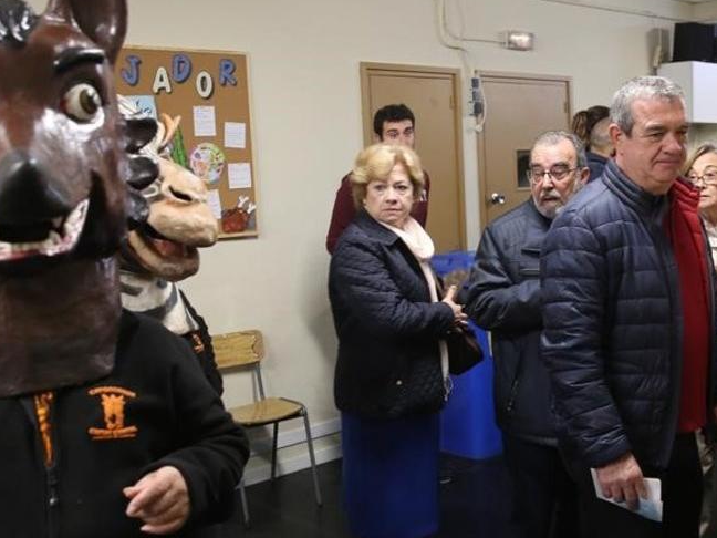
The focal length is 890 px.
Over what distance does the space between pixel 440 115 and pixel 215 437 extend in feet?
12.8

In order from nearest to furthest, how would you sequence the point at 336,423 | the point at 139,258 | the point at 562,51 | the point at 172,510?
1. the point at 172,510
2. the point at 139,258
3. the point at 336,423
4. the point at 562,51

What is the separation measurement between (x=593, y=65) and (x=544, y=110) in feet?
2.14

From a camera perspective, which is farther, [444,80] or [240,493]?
[444,80]

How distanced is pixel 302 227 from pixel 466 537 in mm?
1695

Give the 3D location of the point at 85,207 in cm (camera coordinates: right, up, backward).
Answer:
(-31, 7, -106)

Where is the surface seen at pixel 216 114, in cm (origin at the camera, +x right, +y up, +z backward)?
(-63, 69, -402)

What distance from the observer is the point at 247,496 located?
3999 mm

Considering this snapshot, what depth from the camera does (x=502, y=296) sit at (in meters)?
2.38

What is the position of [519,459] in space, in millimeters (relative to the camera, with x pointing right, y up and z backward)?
(435, -514, -2376)

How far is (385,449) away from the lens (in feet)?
8.49

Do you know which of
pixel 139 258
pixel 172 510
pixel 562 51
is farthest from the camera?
pixel 562 51

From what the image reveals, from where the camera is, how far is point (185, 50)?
3.91m

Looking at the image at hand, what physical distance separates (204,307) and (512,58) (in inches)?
99.8

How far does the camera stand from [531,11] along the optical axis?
5425 millimetres

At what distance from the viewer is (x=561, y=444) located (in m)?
1.92

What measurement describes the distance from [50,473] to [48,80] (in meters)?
0.47

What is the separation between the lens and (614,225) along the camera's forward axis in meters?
1.83

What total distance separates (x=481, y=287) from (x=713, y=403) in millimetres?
692

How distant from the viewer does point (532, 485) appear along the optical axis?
235cm

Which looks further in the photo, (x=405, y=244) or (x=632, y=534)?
(x=405, y=244)

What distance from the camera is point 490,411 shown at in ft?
13.8

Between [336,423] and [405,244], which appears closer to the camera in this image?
[405,244]
